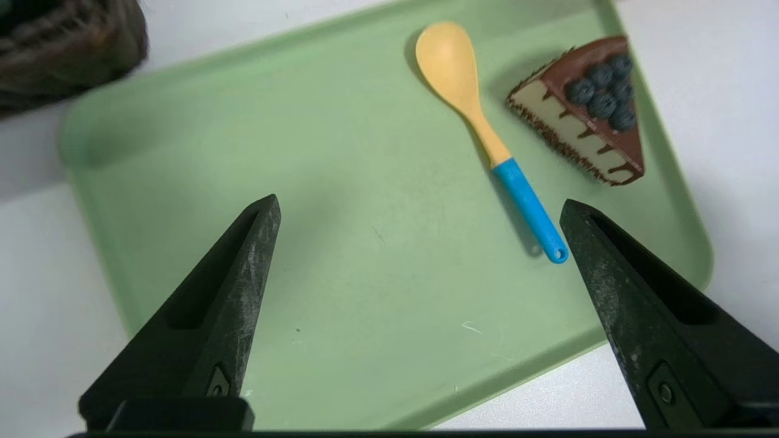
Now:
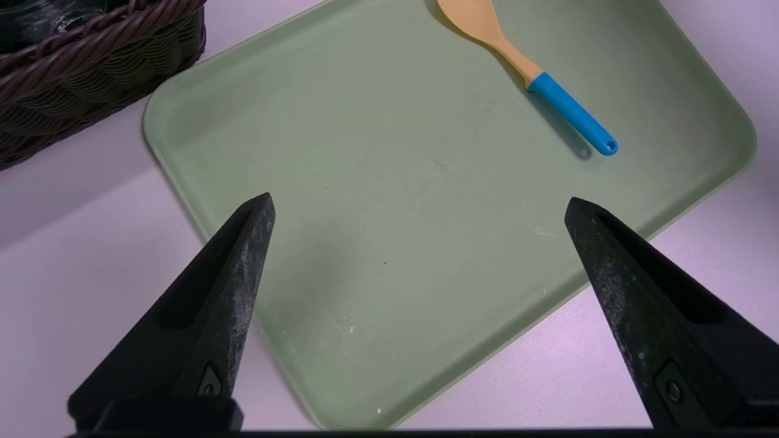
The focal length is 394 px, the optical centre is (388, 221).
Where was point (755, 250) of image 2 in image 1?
hidden
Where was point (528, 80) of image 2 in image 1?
[494, 162]
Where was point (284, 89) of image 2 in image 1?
[227, 121]
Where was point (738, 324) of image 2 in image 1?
on the gripper
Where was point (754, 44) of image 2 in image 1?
[739, 163]
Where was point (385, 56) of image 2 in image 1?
[346, 104]
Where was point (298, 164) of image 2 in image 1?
[226, 210]
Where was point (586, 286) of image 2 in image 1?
[501, 392]
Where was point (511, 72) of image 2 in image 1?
[479, 147]
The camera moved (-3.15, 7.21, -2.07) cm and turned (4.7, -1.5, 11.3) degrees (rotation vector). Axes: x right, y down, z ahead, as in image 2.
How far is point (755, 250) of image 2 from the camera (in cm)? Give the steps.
Same point in image 1: hidden, so can't triangulate
Depth ≈ 28.8 cm
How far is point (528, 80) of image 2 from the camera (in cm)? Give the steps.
Same point in image 1: (494, 162)
Lens distortion: small
Corrected for the turn = (494, 162) rotated by (-4.7, 1.5, -11.3) degrees = (493, 174)
Shift in y = 174 - 80 = 94 px
Pixels from centre = 174 - 221 = -47 px
Depth = (focal length * move down - pixels from centre * move ahead) / shift = (394 * 7.21 - (-47) * (-2.07)) / 94 = (2840.74 - 97.29) / 94 = 2743.45 / 94 = 29.2 cm
